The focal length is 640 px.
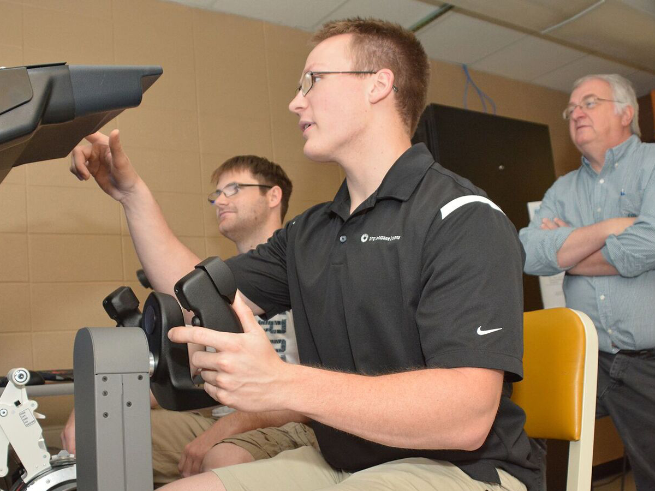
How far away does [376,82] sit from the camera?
5.00 feet

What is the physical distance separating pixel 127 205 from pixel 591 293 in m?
1.72

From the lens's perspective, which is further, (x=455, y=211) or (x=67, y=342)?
(x=67, y=342)

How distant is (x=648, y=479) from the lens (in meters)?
2.14

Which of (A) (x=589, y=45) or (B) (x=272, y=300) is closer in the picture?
(B) (x=272, y=300)

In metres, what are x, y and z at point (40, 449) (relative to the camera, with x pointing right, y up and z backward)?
(-0.82, -0.58, -1.79)

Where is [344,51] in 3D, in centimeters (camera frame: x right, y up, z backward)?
(4, 46, -153)

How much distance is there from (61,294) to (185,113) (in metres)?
1.23

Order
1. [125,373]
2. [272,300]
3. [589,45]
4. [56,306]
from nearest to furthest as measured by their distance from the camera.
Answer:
1. [125,373]
2. [272,300]
3. [56,306]
4. [589,45]

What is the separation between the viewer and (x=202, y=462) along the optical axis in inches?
69.1

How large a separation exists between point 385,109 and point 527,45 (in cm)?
355

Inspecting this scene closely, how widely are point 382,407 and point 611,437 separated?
4182 millimetres

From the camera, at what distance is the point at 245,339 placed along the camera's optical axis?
2.75 feet

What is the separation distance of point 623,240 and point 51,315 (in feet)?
8.18

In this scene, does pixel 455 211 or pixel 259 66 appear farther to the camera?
pixel 259 66

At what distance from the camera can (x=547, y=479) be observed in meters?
3.05

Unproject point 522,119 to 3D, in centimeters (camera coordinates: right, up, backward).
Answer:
(154, 101, -518)

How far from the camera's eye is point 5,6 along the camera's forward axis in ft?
10.2

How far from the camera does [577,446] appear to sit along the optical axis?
4.14 ft

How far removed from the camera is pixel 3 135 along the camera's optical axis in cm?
66

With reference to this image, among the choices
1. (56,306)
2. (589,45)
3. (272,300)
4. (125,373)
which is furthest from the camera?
(589,45)

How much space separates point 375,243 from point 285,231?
34 centimetres

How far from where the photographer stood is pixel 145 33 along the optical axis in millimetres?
3527
